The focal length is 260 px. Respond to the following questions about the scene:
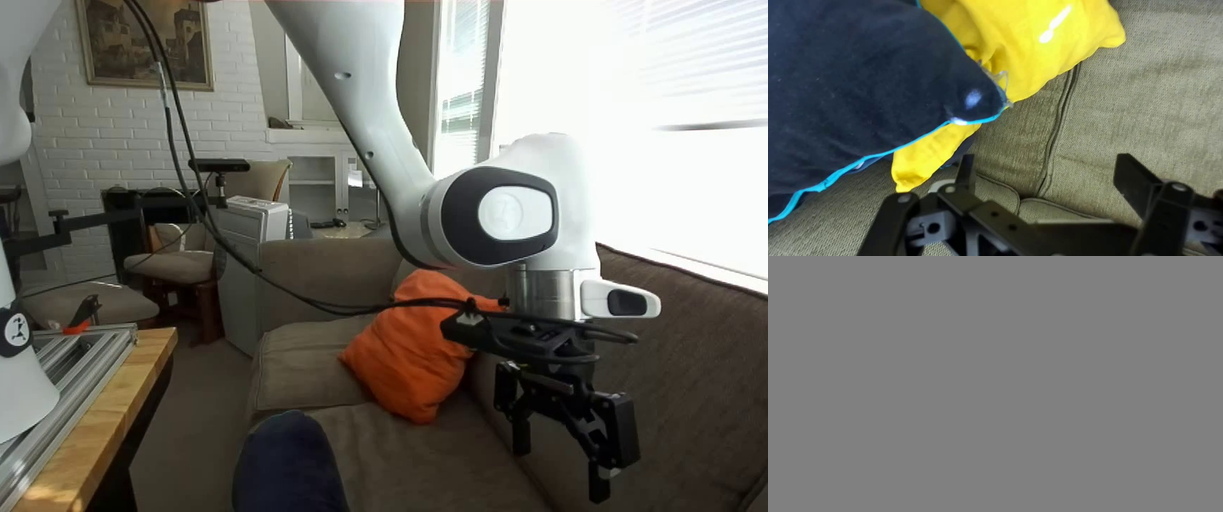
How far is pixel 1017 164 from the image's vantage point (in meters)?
0.488

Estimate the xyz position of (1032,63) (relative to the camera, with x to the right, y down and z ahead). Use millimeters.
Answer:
(45, -83, 326)

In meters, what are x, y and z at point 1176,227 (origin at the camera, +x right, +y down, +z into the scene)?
(0.058, 0.032, 0.084)

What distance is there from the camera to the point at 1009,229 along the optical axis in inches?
3.31

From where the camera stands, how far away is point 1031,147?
0.479 metres

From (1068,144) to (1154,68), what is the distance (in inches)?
6.92

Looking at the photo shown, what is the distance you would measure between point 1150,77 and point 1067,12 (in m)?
0.190

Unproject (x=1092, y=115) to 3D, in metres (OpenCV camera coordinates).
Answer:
(0.162, -0.024, 0.439)

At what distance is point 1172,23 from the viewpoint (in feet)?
1.258

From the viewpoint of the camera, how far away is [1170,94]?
39.8 centimetres

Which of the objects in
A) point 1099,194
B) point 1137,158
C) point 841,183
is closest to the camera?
point 841,183

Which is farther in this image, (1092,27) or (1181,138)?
(1181,138)

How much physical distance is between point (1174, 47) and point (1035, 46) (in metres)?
0.229

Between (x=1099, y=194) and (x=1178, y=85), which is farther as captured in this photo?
(x=1099, y=194)

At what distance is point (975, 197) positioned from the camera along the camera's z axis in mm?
109

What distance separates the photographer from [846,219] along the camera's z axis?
343 millimetres

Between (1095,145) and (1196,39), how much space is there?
8.20 inches

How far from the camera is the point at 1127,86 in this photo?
1.368 feet

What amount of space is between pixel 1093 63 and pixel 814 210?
464 millimetres

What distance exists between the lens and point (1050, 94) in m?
0.456

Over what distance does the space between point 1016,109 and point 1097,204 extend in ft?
0.724

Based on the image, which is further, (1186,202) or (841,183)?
(841,183)

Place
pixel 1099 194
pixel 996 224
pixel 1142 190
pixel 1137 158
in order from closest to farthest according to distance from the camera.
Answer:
pixel 996 224 → pixel 1142 190 → pixel 1137 158 → pixel 1099 194
